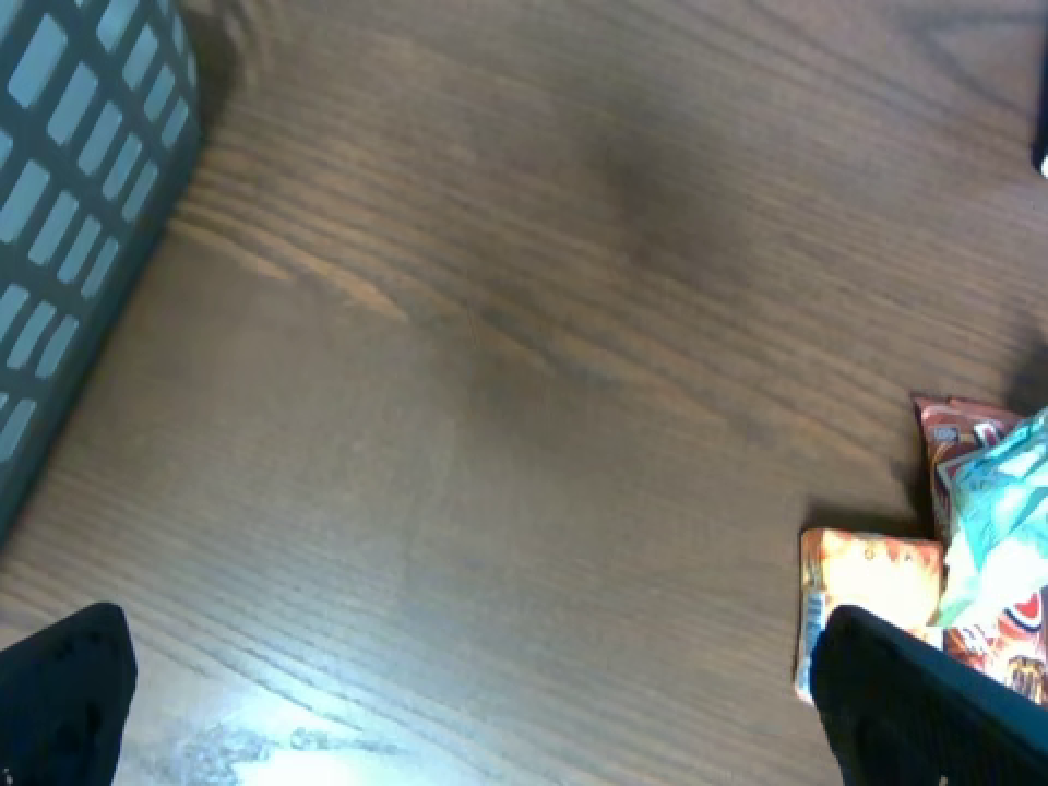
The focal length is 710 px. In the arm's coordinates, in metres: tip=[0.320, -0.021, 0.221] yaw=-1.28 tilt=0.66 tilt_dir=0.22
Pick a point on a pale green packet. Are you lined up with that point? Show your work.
Pale green packet: at (1042, 483)
Spot straight below the gripper: (437, 570)
Gap right in the image ≈ 0.248 m
Gap up in the image ≈ 0.040 m
Image right, in the arm's axes = (cos(yaw), sin(yaw)) = (cos(-1.28), sin(-1.28)) = (0.287, -0.958)
Image up, in the arm's axes = (-sin(yaw), cos(yaw)) = (0.958, 0.287)
Move = gap right × image right + gap up × image up = 0.248 × (0.287, -0.958) + 0.040 × (0.958, 0.287) = (0.109, -0.226) m
Goal = tip + move = (0.320, -0.021) + (0.109, -0.226) = (0.429, -0.247) m
Length of the move = √(0.109² + (-0.226)²) = 0.251 m
Lined up (within 0.02 m)? 0.251 ≥ 0.02, so no
